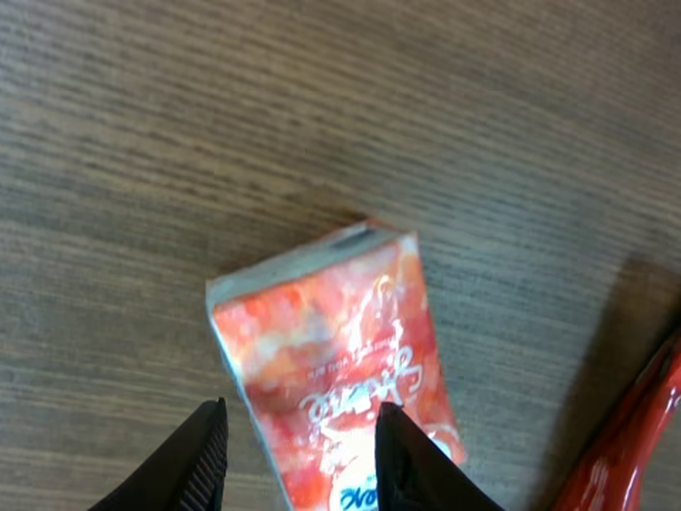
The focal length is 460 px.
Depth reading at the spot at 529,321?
Depth: 16.1 centimeters.
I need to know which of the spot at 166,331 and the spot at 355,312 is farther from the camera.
The spot at 166,331, by depth.
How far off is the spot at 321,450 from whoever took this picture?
About 10.8 centimeters.
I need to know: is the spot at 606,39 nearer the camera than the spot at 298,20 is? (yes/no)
No
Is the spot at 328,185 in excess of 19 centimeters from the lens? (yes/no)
No
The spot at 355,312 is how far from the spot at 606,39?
Estimated: 11.4 centimeters.
